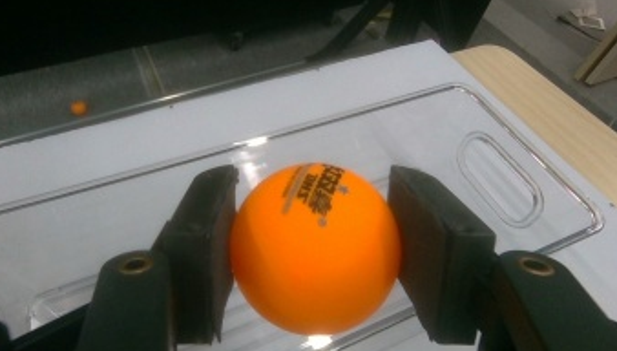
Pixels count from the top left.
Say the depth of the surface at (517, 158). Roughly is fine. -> 210 mm
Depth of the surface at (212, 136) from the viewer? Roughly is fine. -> 277 mm
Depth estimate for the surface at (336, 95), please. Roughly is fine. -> 316 mm
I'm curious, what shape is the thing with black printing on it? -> Round, like a sphere
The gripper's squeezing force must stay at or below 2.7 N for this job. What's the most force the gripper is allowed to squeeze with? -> 2.7 N
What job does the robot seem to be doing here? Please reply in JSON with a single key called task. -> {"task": "gripping an orange ball above a clear plastic tray or lid"}
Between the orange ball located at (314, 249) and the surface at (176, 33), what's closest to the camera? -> the orange ball located at (314, 249)
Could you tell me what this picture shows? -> Two dark gripper fingers hold an orange ball with black printing over a clear plastic tray or lid on a white surface, with a small orange object on the floor behind.
